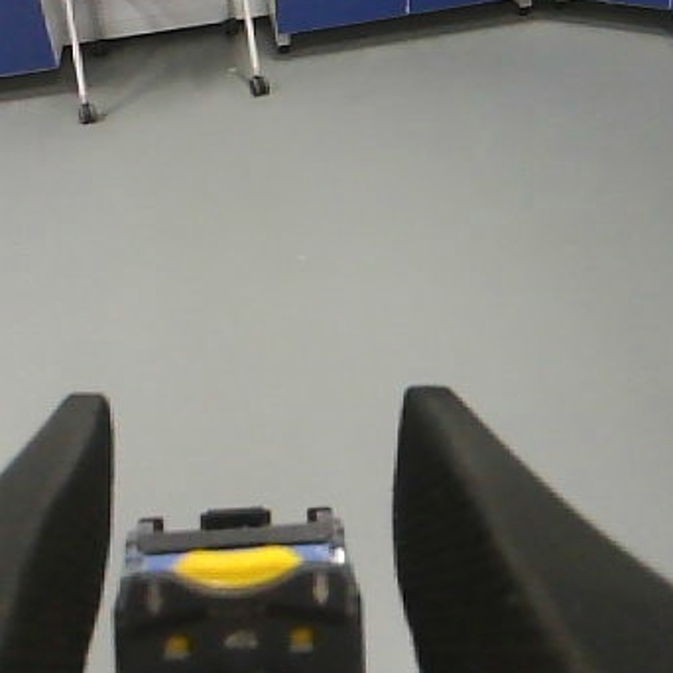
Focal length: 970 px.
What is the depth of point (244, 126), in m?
2.536
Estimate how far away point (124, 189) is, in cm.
232.5
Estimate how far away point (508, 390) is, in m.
1.579
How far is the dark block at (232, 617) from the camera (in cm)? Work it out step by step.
Real size ≈ 2.9 cm
Edges: (115, 617), (363, 617)
Size in pixels = 363 - 115 = 248 px
Depth = focal length × real size / size in pixels = 970 × 2.9 / 248 = 11.3 cm
